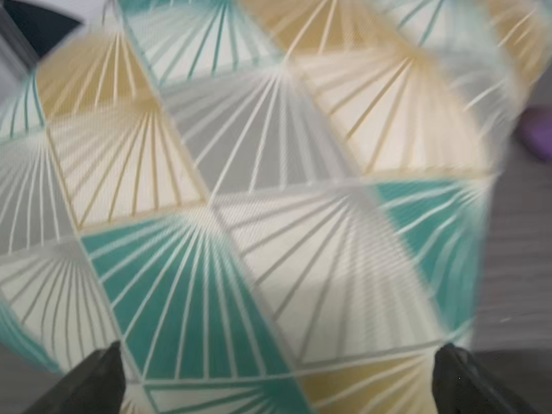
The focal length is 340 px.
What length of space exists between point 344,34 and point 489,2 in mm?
112

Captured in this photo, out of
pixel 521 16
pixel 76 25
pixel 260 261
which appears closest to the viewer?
pixel 260 261

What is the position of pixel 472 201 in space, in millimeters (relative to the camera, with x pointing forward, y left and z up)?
(162, -92, 3)

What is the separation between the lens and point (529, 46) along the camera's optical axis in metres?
0.214

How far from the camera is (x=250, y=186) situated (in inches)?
5.57

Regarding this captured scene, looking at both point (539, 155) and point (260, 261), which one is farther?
point (539, 155)

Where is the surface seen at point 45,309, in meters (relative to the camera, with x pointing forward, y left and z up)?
(0.160, 0.108, -0.044)

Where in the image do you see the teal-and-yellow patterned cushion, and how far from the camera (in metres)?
[225, 147], 0.147 metres

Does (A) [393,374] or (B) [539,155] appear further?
(B) [539,155]

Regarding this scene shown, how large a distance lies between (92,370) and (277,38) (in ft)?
0.501

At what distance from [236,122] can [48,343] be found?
0.431 ft

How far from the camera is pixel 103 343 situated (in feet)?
0.485

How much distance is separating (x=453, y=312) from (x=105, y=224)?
0.158m

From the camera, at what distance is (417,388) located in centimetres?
14.0

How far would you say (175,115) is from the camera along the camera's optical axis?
0.158 metres

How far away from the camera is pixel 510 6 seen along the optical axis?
214 mm

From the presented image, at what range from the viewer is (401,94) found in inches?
6.31

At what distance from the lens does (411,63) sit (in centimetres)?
16.8
